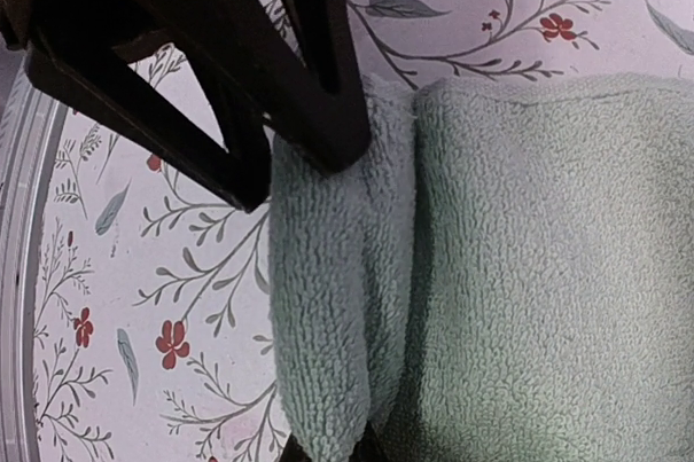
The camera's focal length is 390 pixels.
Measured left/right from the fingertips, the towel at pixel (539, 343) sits 4.8 cm right.
